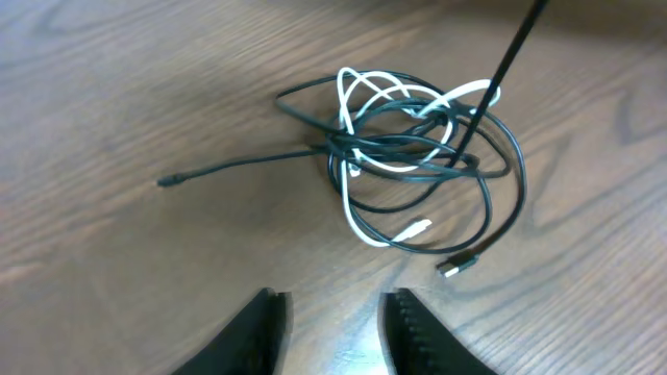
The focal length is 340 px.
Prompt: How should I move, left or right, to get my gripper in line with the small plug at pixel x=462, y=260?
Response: right

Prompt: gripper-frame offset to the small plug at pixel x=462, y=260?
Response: 11.1 cm to the right, 11.5 cm down and 16.7 cm forward

